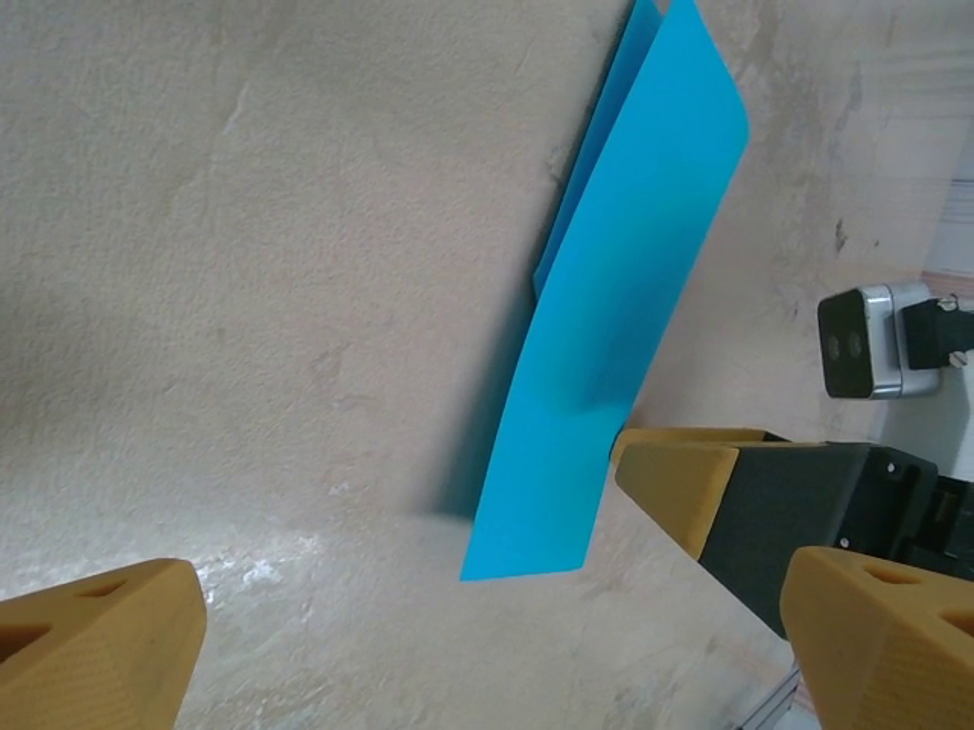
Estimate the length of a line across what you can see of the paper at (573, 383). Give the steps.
Real size ≈ 20.9 cm
Endpoints: (501, 577), (705, 31)
Apparent size = √((705 − 501)² + (577 − 31)²) = 583 px
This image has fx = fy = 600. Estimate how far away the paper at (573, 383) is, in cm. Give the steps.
Distance = focal length × real size ÷ apparent size = 600 × 20.9 ÷ 583 = 21.5 cm
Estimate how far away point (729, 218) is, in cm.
28.0
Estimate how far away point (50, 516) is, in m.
0.112
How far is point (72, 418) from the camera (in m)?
0.110
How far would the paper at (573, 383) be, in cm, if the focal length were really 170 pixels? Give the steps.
Distance = focal length × real size ÷ apparent size = 170 × 20.9 ÷ 583 = 6.1 cm
